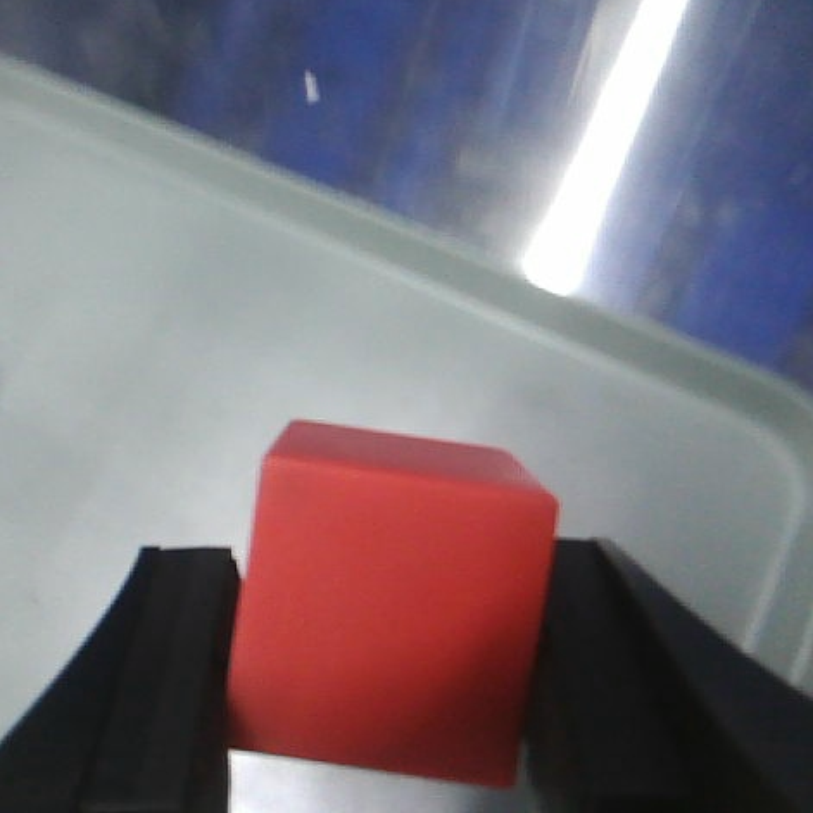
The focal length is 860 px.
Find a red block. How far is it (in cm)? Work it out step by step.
Pixel: (390, 618)
Edges: (367, 767), (416, 439)
Size in pixels = sqrt((416 - 367)^2 + (767 - 439)^2) = 332 px
Physical size: about 3.9 cm
Depth = focal length * physical size / size in pixels = 860 * 3.9 / 332 = 10.1 cm
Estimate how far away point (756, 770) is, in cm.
6.7
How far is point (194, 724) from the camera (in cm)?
8.1
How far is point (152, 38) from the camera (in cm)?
32.2
